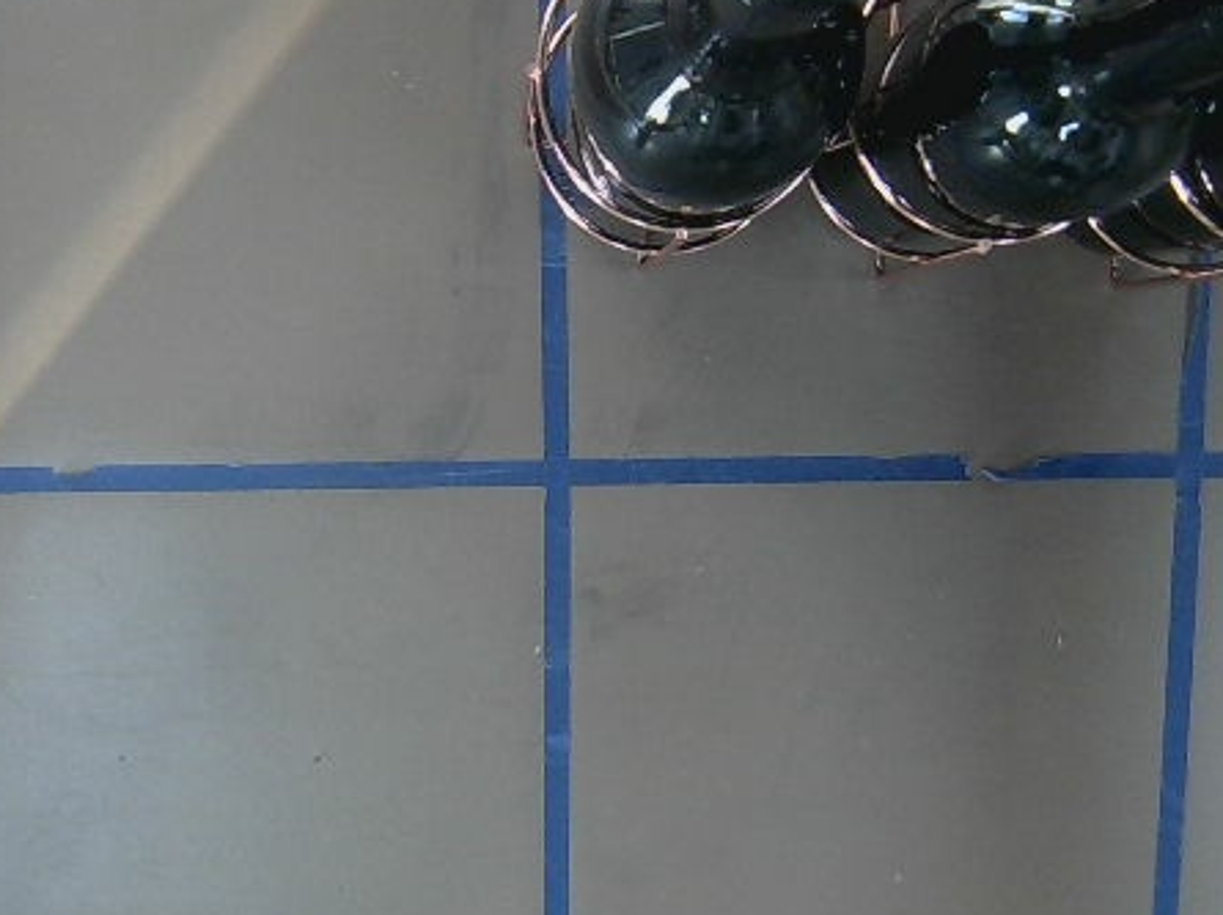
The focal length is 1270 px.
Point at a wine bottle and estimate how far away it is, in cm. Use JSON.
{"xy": [718, 20], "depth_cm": 27.0}
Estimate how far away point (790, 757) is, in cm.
49.0
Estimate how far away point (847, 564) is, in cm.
48.1
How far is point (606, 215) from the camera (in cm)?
43.8
